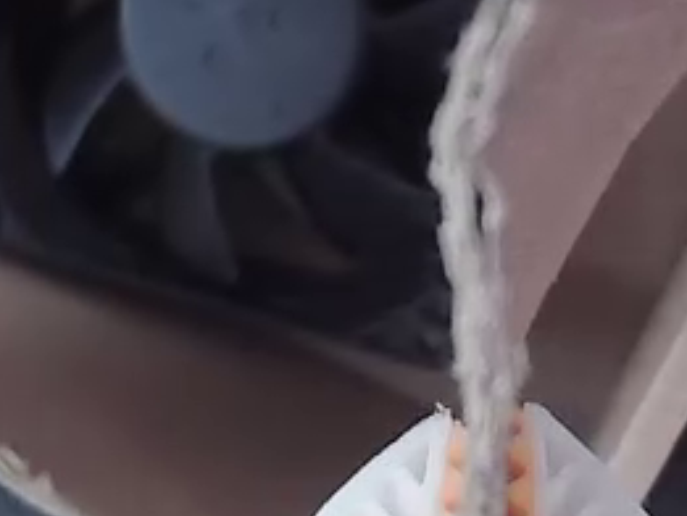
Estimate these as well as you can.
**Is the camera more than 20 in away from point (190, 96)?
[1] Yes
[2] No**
[2] No

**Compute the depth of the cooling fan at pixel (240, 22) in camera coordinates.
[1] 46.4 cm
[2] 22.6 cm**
[2] 22.6 cm

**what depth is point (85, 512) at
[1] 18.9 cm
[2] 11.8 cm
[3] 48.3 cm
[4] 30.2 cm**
[1] 18.9 cm

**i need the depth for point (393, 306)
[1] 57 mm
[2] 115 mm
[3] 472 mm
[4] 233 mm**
[4] 233 mm

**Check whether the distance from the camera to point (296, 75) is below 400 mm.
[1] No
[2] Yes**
[2] Yes

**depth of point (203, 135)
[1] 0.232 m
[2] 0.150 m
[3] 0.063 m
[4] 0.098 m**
[1] 0.232 m

